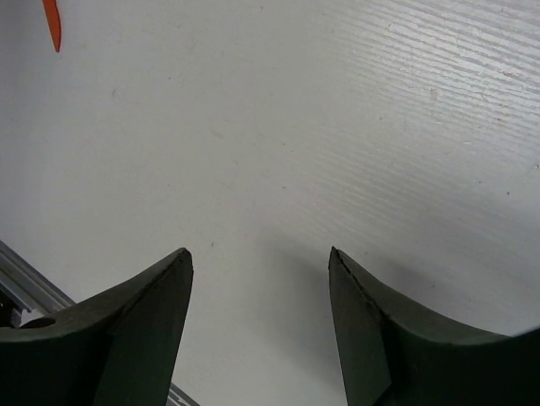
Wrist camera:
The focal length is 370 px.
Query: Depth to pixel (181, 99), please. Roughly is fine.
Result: 27 cm
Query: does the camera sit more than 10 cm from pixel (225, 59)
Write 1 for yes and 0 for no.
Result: 1
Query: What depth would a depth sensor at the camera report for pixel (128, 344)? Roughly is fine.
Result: 8 cm
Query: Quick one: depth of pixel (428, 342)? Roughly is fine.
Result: 5 cm
